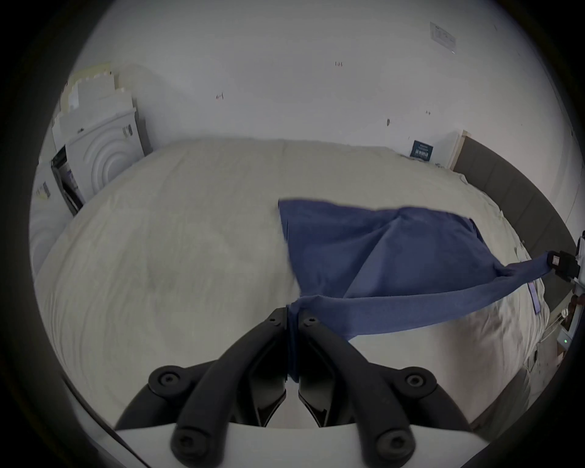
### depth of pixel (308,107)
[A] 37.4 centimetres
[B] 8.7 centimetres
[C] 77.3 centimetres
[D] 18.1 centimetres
[C] 77.3 centimetres

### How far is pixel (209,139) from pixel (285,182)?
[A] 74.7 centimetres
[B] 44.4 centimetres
[A] 74.7 centimetres

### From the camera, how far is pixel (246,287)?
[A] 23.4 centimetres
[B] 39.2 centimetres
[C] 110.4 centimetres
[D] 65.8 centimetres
[A] 23.4 centimetres

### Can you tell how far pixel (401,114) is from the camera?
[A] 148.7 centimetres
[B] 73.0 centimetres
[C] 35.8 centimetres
[B] 73.0 centimetres

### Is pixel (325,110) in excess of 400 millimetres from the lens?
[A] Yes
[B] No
[A] Yes

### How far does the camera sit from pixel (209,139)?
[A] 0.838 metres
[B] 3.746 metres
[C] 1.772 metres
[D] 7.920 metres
[A] 0.838 metres

